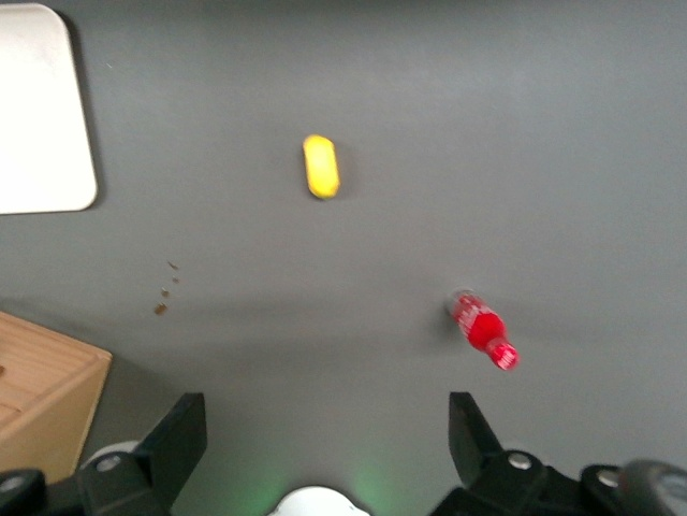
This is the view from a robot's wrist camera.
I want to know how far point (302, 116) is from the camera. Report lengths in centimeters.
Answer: 57.2cm
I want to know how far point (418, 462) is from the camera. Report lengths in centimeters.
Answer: 69.1cm
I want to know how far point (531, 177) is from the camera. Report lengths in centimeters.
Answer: 59.1cm
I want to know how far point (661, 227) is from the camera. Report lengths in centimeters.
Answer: 60.8cm
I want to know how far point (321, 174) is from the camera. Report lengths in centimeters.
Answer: 54.5cm
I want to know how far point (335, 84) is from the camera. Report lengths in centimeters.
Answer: 56.3cm
